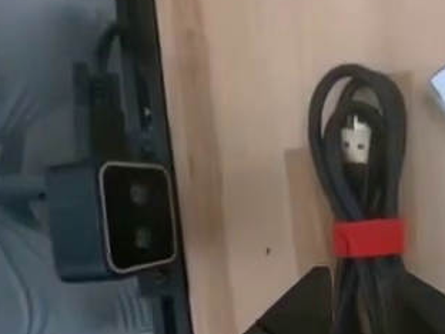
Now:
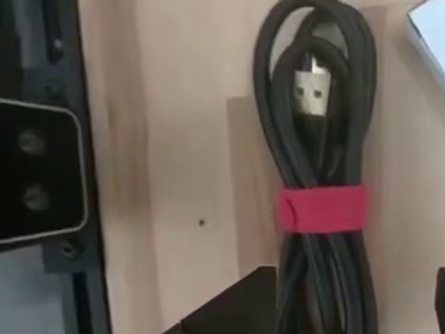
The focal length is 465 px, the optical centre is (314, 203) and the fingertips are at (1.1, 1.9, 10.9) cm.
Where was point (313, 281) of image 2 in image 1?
[363, 296]
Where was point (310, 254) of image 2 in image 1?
[360, 274]
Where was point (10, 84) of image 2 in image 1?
[119, 149]
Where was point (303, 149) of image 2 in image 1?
[350, 190]
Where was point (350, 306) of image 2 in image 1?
[392, 316]
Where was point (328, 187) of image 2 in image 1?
[372, 220]
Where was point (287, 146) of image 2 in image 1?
[338, 188]
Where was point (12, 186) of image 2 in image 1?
[126, 229]
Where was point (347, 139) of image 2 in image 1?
[385, 180]
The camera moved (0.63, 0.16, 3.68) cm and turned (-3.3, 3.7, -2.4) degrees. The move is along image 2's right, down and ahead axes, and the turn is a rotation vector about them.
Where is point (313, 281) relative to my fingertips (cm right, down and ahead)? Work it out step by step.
In image 1: (363, 296)
Lens distortion: small
Without the rotation = (363, 296) rotated by (3.3, -3.7, 2.4) degrees = (329, 269)
Disparity in x = 329 − 313 = 16 px
Pixels from centre = 329 − 314 = 15 px
Depth = (focal length × move right − pixels from centre × move ahead) ÷ disparity = (465 × 0.63 − 15 × 3.68) ÷ 16 = (292.95 − 55.2) ÷ 16 = 237.75 ÷ 16 = 14.9 cm
Right of the camera = (x − centre x) × depth ÷ focal length = (313 − 314) × 14.9 ÷ 465 = 0.0 cm
Down from the camera = (y − centre y) × depth ÷ focal length = (281 − 203) × 14.9 ÷ 465 = 2.5 cm
From the fingertips = (right, down, depth) − fingertips = (0.0, 2.5, 14.9) − (1.1, 1.9, 10.9) = (-1.1, 0.6, 4.0) cm
If I closed now, would that point be between the fingertips? no
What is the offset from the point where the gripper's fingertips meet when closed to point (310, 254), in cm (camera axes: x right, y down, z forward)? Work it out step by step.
In image 1: (360, 274)
Lens distortion: small, but the point shifts too little to triangulate reliably
Depth by eye ≈ 14.4 cm
Right of the camera = (x − centre x) × depth ÷ focal length = (310 − 314) × 14.4 ÷ 465 = -0.1 cm
Down from the camera = (y − centre y) × depth ÷ focal length = (254 − 203) × 14.4 ÷ 465 = 1.6 cm
From the fingertips = (right, down, depth) − fingertips = (-0.1, 1.6, 14.4) − (1.1, 1.9, 10.9) = (-1.2, -0.3, 3.5) cm
If I closed now, would that point be between the fingertips? no
